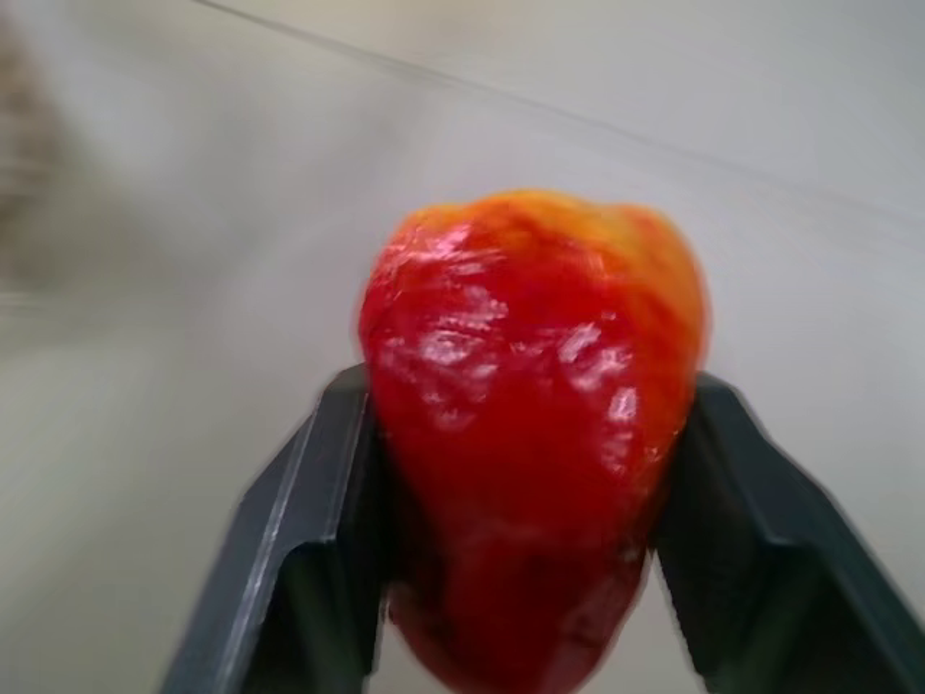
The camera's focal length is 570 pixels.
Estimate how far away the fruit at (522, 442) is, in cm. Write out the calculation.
Real span: about 3.4 cm
Edge pixels: (388, 442), (672, 442)
Span in the image = 672 - 388 = 284 px
Distance from the camera = focal length * real span / span in the image = 570 * 3.4 / 284 = 6.8 cm
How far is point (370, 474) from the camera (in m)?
0.07
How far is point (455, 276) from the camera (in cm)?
6.9
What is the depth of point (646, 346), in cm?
6.5
